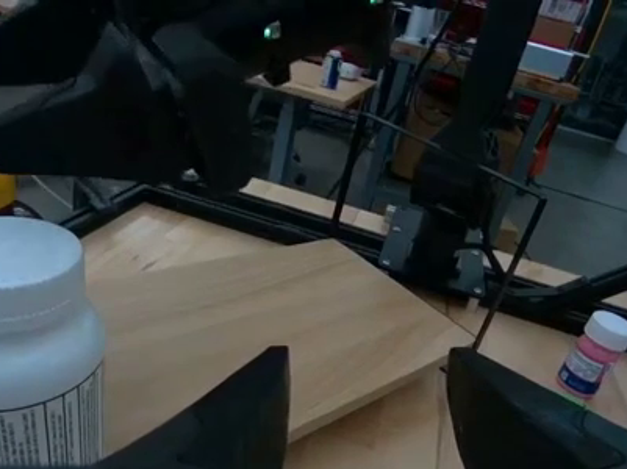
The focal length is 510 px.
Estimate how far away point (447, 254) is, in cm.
57.6
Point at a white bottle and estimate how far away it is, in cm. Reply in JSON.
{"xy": [5, 336], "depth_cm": 16.4}
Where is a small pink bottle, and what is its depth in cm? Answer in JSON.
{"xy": [610, 333], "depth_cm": 44.7}
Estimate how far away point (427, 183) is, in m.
0.54
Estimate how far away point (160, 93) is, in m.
0.17
